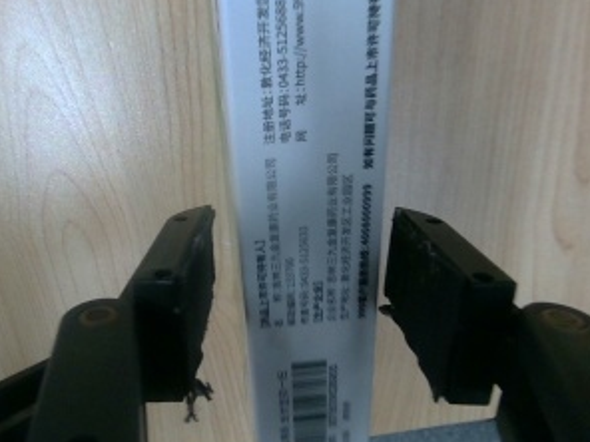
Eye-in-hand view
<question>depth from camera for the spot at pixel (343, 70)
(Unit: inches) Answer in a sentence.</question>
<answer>From where the picture was taken, the spot at pixel (343, 70) is about 3.0in away.</answer>
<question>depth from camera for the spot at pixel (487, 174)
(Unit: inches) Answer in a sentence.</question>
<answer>From where the picture was taken, the spot at pixel (487, 174) is about 7.7in away.</answer>
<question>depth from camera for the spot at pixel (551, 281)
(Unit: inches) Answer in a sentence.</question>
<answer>From where the picture was taken, the spot at pixel (551, 281) is about 9.0in away.</answer>
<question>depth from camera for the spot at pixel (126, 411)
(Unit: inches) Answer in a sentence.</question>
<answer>From where the picture was taken, the spot at pixel (126, 411) is about 1.9in away.</answer>
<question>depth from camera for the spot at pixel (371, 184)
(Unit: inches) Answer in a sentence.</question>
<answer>From where the picture was taken, the spot at pixel (371, 184) is about 3.4in away.</answer>
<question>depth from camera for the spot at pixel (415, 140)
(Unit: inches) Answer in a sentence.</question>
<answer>From where the picture was taken, the spot at pixel (415, 140) is about 7.2in away.</answer>
